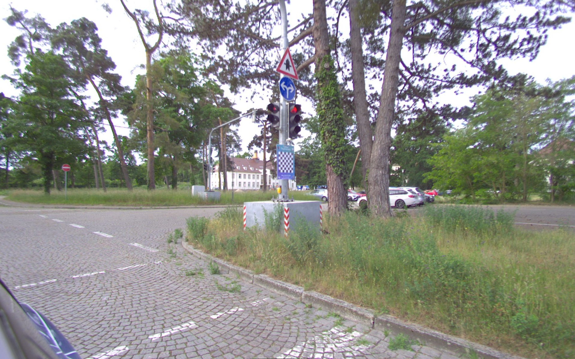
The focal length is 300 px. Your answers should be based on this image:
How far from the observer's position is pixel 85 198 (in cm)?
2495

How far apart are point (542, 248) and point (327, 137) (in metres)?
6.11

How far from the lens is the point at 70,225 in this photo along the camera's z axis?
12.1 m

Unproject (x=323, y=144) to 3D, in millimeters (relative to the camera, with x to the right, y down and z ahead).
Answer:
(1352, -1113, 9998)

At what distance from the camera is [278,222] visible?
6.54 metres

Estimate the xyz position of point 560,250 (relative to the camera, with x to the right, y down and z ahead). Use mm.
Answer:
(5175, 1305, 5580)

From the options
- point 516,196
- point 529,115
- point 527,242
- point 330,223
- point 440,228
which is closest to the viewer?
point 527,242

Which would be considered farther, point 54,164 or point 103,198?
point 54,164

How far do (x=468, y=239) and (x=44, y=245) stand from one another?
1045 centimetres

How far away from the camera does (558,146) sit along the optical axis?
2180cm

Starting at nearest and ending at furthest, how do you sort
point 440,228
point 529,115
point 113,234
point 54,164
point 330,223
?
point 440,228
point 330,223
point 113,234
point 529,115
point 54,164

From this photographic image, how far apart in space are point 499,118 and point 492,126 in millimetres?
3462

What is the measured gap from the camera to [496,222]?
23.9 feet

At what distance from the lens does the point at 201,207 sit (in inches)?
982

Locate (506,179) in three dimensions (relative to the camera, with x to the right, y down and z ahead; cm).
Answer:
(1796, 4, 2405)

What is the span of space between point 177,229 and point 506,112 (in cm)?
2838

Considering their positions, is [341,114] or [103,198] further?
[103,198]

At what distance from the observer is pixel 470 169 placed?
84.0 ft

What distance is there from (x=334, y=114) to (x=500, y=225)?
5.47 m

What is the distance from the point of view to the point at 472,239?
6.56 metres

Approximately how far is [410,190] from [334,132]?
14.2 metres

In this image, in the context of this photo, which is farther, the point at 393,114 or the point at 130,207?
the point at 130,207

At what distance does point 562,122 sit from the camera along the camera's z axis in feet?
72.5
